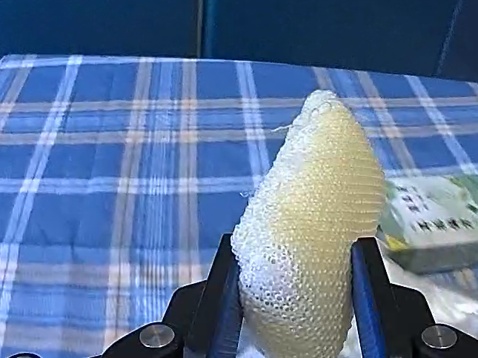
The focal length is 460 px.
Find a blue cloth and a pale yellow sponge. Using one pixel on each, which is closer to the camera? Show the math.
Blue cloth: at (84, 187), depth ≈ 26.0 cm
Pale yellow sponge: at (319, 197), depth ≈ 11.7 cm
Compare the depths: 11.7 < 26.0
Answer: pale yellow sponge
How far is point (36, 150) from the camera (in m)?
0.28
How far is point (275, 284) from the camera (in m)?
0.10
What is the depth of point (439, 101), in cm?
39.1
